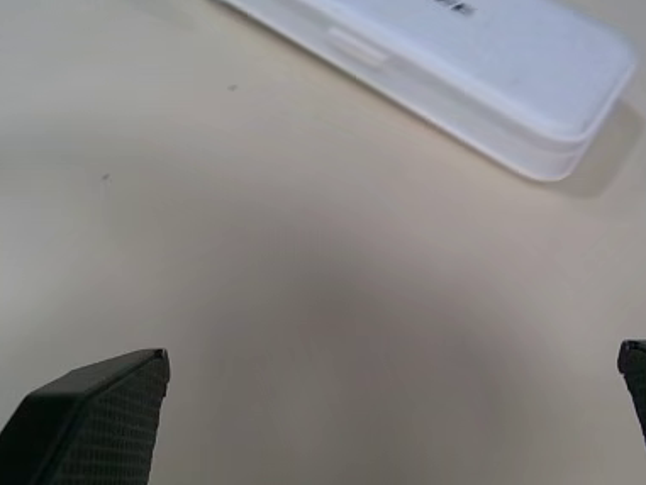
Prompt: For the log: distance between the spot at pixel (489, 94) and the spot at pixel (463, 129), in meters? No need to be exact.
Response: Approximately 0.02 meters.

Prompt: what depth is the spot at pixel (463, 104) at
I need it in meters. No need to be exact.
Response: Approximately 0.23 meters.

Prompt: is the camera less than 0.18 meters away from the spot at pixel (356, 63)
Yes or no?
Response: No.

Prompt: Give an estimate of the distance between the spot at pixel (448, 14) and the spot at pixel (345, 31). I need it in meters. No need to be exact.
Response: Approximately 0.04 meters.

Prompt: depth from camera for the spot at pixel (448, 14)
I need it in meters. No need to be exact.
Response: Approximately 0.25 meters.

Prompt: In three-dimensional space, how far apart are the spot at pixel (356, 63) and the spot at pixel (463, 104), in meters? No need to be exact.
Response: Approximately 0.04 meters.

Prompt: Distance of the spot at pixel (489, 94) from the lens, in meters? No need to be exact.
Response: Approximately 0.23 meters.

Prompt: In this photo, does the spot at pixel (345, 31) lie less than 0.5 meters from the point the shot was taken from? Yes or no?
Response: Yes.

